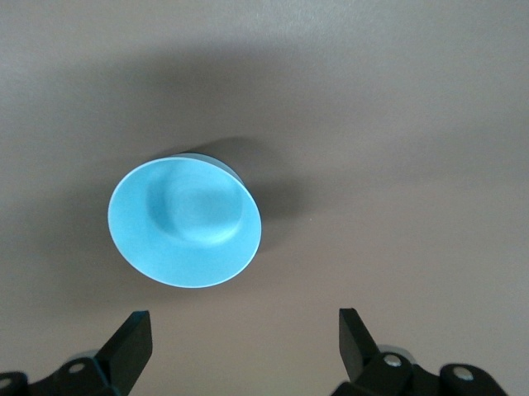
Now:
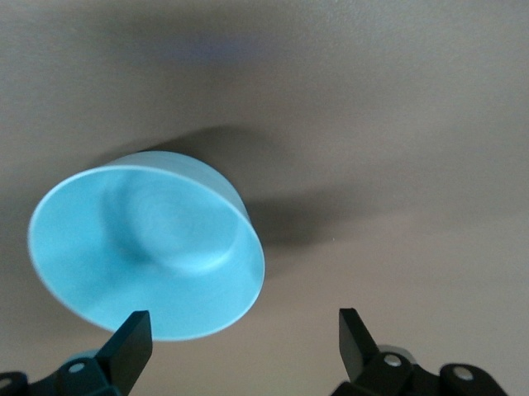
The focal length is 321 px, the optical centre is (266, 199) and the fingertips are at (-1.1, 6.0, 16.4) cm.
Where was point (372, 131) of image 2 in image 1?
[343, 135]
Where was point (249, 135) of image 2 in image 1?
[250, 141]
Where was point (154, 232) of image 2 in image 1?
[183, 213]
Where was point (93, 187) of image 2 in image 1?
[145, 177]
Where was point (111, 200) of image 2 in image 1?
[154, 189]
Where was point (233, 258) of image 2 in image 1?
[239, 230]
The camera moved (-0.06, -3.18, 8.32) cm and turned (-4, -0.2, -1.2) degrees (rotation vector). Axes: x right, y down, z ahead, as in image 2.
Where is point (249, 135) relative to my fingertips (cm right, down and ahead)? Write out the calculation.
Same point in image 1: (250, 141)
Lens distortion: small
With the camera's turn undone = (250, 141) rotated by (4, 0.2, 1.2) degrees = (252, 117)
Parallax in y = 117 - 135 = -18 px
Pixels from centre = 117 - 199 = -82 px
Depth = (focal length × move down - pixels from centre × move ahead) / parallax = (321 × (-3.18) - (-82) × 8.32) / (-18) = (-1020.78 - (-682.24)) / (-18) = -338.54 / (-18) = 18.8 cm
Right of the camera = (x - centre x) × depth / focal length = (249 - 266) × 18.8 / 321 = -1.0 cm
Down from the camera = (y - centre y) × depth / focal length = (135 - 199) × 18.8 / 321 = -3.7 cm
From the fingertips = (right, down, depth) - fingertips = (-1.0, -3.7, 18.8) - (-1.1, 6.0, 16.4) = (0.1, -9.7, 2.4) cm
Would the fingertips close on that exact spot? no
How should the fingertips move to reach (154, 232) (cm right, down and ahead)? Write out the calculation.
Same point in image 1: (183, 213)
Lens distortion: small
With the camera's turn undone = (183, 213) rotated by (4, 0.2, 1.2) degrees = (184, 189)
Parallax in y = 189 - 232 = -43 px
Pixels from centre = 189 - 199 = -10 px
Depth = (focal length × move down - pixels from centre × move ahead) / parallax = (321 × (-3.18) - (-10) × 8.32) / (-43) = (-1020.78 - (-83.2)) / (-43) = -937.58 / (-43) = 21.8 cm
Right of the camera = (x - centre x) × depth / focal length = (154 - 266) × 21.8 / 321 = -7.6 cm
Down from the camera = (y - centre y) × depth / focal length = (232 - 199) × 21.8 / 321 = 2.2 cm
From the fingertips = (right, down, depth) - fingertips = (-7.6, 2.2, 21.8) - (-1.1, 6.0, 16.4) = (-6.5, -3.8, 5.4) cm
Would the fingertips close on that exact spot? no
